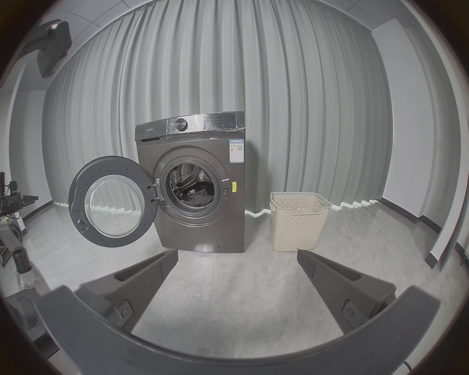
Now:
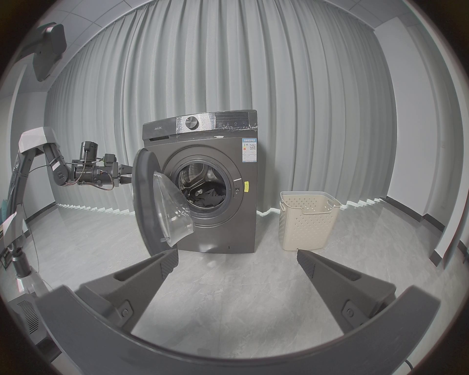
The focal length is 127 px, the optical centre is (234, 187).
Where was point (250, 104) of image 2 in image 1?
[244, 105]
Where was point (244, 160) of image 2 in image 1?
[231, 160]
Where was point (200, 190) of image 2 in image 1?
[192, 190]
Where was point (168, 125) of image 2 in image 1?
[159, 126]
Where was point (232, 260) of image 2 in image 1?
[222, 259]
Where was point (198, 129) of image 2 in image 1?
[187, 130]
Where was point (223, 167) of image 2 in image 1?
[211, 168]
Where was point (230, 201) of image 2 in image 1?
[218, 201]
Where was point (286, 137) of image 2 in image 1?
[279, 138]
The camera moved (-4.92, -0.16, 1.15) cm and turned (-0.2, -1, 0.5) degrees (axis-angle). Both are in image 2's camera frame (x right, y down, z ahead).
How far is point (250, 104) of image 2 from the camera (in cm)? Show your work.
In image 1: (244, 105)
Lens distortion: too large to triangulate
Estimated depth ≈ 97.6 cm
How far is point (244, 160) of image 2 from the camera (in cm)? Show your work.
In image 1: (231, 160)
Lens distortion: small
Without the rotation = (231, 160) rotated by (0.2, 1, -0.5) degrees = (233, 160)
Disparity in x = 233 − 244 = -11 px
Pixels from centre = 233 − 234 = -1 px
Depth = (focal length × move right − pixels from centre × move ahead) ÷ disparity = (127 × (-4.92) − (-1) × 1.15) ÷ (-11) = (-624.84 − (-1.15)) ÷ (-11) = -623.69 ÷ (-11) = 56.7 cm
